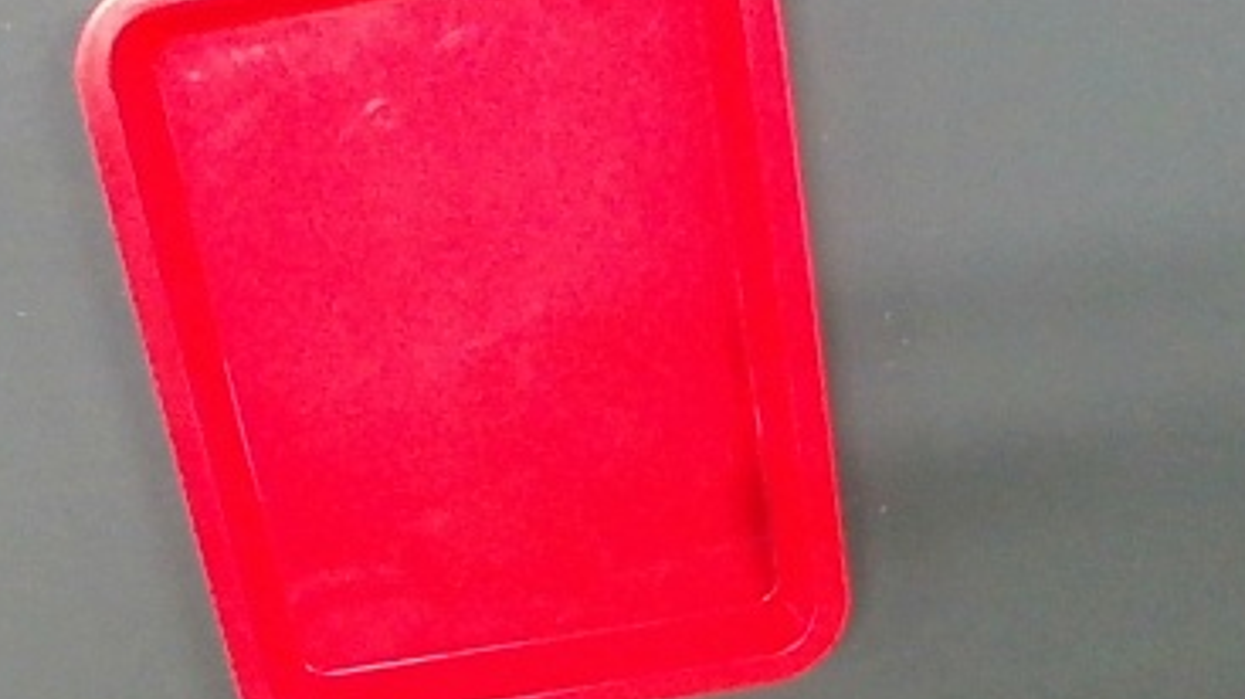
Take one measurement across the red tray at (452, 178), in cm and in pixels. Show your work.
Actual size ~ 26.3 cm
Edge pixels: (161, 388), (806, 258)
Size in pixels = sqrt((806 - 161)**2 + (388 - 258)**2) = 658 px
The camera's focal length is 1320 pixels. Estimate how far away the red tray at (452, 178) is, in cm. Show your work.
Distance from the camera = focal length * actual size / size in pixels = 1320 * 26.3 / 658 = 52.8 cm
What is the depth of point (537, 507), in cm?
57.2
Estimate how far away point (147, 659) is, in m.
0.594
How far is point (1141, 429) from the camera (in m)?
0.561
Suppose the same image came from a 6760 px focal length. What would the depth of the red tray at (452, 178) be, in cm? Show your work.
Distance from the camera = focal length * actual size / size in pixels = 6760 * 26.3 / 658 = 270.2 cm
